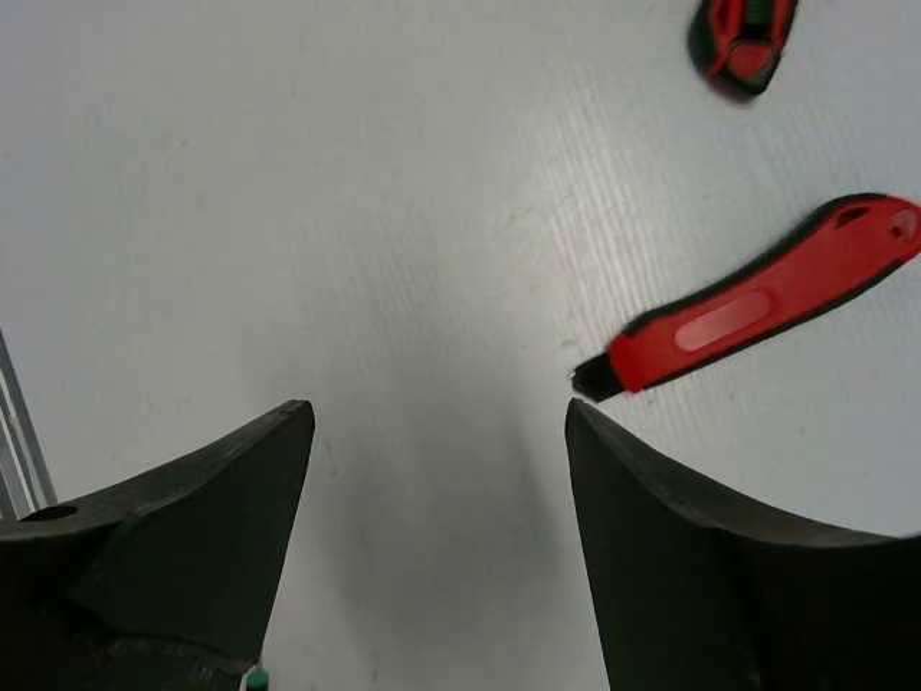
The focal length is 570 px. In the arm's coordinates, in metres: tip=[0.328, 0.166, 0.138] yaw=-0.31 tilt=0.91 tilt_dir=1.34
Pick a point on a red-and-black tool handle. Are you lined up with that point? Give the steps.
Red-and-black tool handle: at (737, 36)
Spot straight below the gripper: (474, 391)
Offset right in the image ~ 0.113 m
Offset up in the image ~ 0.154 m
Image right, in the arm's axes = (cos(yaw), sin(yaw)) = (cos(-0.31), sin(-0.31)) = (0.952, -0.305)
Image up, in the arm's axes = (-sin(yaw), cos(yaw)) = (0.305, 0.952)
Move = offset right * image right + offset up * image up = 0.113 * (0.952, -0.305) + 0.154 * (0.305, 0.952) = (0.155, 0.112) m
Goal = tip + move = (0.328, 0.166) + (0.155, 0.112) = (0.483, 0.278) m
Distance to move = sqrt(0.155**2 + 0.112**2) = 0.191 m
Lined up (within 0.02 m)? 0.191 >= 0.02, so no
